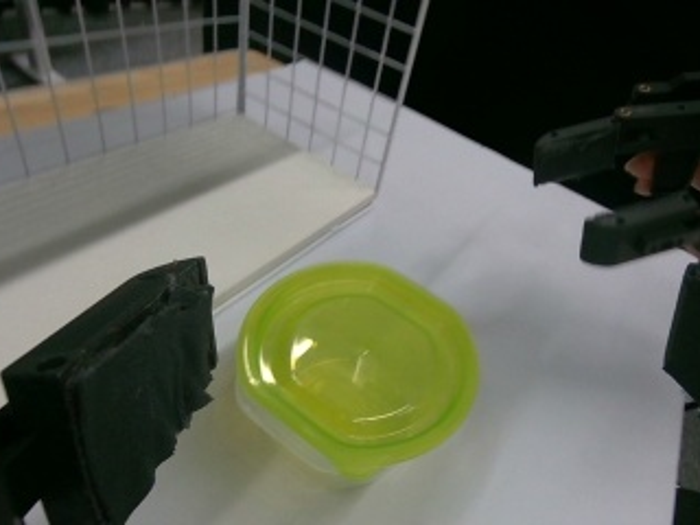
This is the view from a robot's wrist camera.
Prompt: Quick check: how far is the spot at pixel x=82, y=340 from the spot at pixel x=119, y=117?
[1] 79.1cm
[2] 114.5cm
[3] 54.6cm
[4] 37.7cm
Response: 4

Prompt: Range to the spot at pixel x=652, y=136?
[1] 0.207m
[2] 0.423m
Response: 1

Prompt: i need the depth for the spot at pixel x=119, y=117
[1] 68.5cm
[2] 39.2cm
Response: 2

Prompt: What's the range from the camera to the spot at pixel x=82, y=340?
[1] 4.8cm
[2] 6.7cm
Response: 2

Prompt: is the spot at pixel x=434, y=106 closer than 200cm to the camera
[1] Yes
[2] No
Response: 1

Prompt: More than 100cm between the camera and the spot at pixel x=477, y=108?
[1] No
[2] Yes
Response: 1

